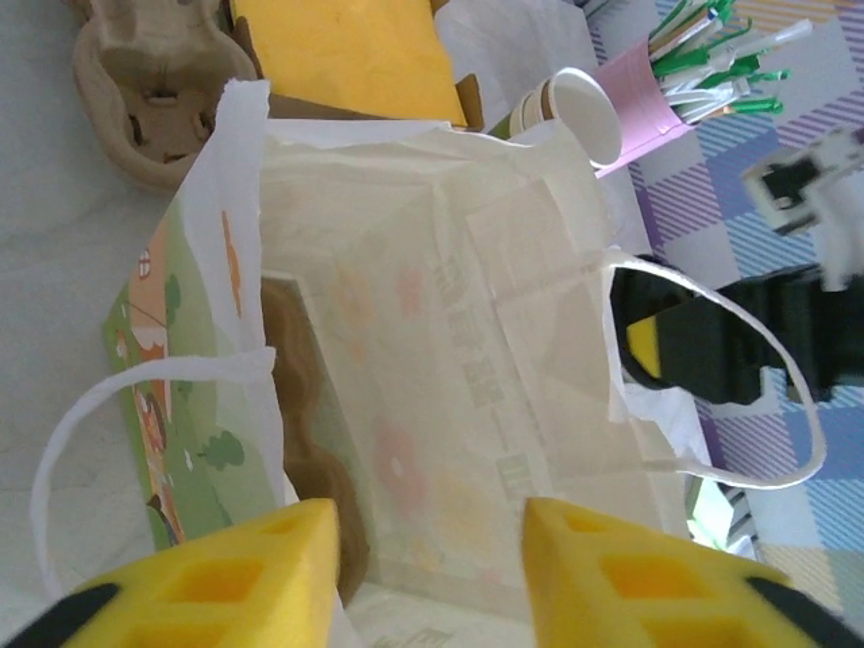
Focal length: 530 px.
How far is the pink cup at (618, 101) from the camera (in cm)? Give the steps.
Actual size ≈ 9.9 cm
Edge pixels: (600, 67), (646, 153)
Apparent size = √((646 - 600)² + (153 - 67)²) = 98 px
Distance = focal length · actual size / apparent size = 530 · 9.9 / 98 = 53.5 cm
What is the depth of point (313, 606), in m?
0.076
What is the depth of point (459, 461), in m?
0.263
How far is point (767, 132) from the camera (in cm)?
65.8
